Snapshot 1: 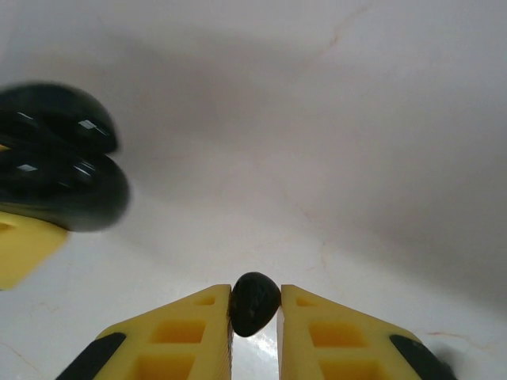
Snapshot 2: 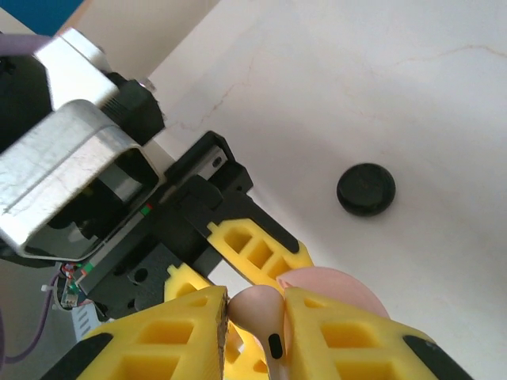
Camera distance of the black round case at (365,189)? 26.7 centimetres
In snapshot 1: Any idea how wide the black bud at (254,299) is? 1.2 centimetres
